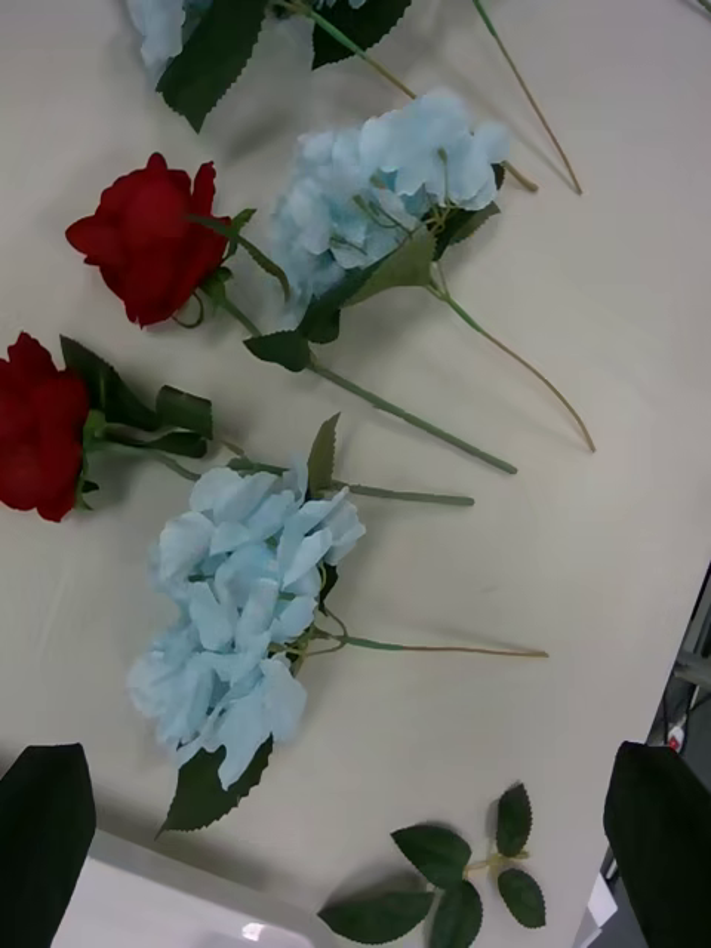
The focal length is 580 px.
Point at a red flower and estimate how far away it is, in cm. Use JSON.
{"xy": [141, 239], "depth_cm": 29.1}
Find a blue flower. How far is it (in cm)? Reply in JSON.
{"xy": [240, 571], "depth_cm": 26.6}
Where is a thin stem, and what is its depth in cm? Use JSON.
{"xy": [477, 5], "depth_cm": 43.6}
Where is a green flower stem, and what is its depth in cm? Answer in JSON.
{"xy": [440, 294], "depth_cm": 38.0}
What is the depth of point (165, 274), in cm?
30.3
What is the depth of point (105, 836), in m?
0.294
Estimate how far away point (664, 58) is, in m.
0.499
